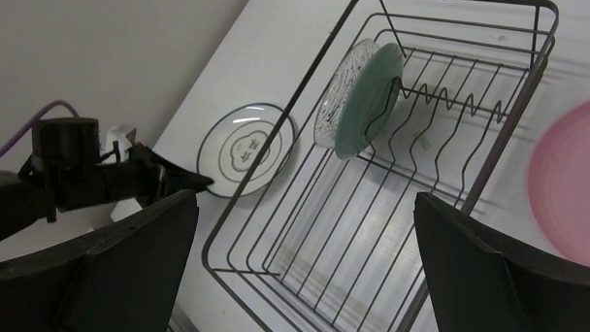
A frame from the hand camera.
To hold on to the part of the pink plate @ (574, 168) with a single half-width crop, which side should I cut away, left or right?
left
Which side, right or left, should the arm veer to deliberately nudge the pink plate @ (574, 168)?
right
